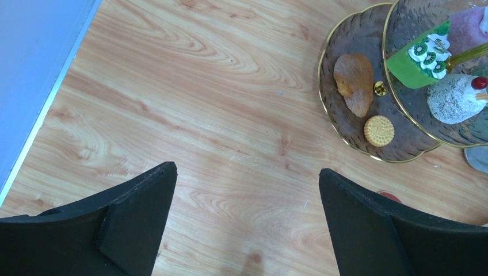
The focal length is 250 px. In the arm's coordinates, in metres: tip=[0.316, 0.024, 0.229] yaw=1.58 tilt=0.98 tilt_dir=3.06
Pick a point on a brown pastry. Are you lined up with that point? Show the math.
Brown pastry: at (353, 67)
Where the gripper would land if lowered straight down: (228, 167)
Error right in the image ≈ 0.179 m
Error up in the image ≈ 0.152 m
Image right, in the arm's axes = (cos(yaw), sin(yaw)) = (cos(1.58), sin(1.58)) = (-0.009, 1.000)
Image up, in the arm's axes = (-sin(yaw), cos(yaw)) = (-1.000, -0.009)
Move = error right · image right + error up · image up = 0.179 · (-0.009, 1.000) + 0.152 · (-1.000, -0.009) = (-0.154, 0.178) m
Goal = tip + move = (0.316, 0.024) + (-0.154, 0.178) = (0.162, 0.202) m
Distance to move = √((-0.154)² + 0.178²) = 0.235 m
Lined up (within 0.02 m)? 0.235 ≥ 0.02, so no
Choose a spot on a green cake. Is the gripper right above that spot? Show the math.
Green cake: at (415, 64)
Where the gripper would land if lowered straight down: (228, 167)
Error right in the image ≈ 0.178 m
Error up in the image ≈ 0.108 m
Image right, in the arm's axes = (cos(yaw), sin(yaw)) = (cos(1.58), sin(1.58)) = (-0.009, 1.000)
Image up, in the arm's axes = (-sin(yaw), cos(yaw)) = (-1.000, -0.009)
Move = error right · image right + error up · image up = 0.178 · (-0.009, 1.000) + 0.108 · (-1.000, -0.009) = (-0.110, 0.177) m
Goal = tip + move = (0.316, 0.024) + (-0.110, 0.177) = (0.206, 0.201) m
Distance to move = √((-0.110)² + 0.177²) = 0.208 m
Lined up (within 0.02 m)? 0.208 ≥ 0.02, so no
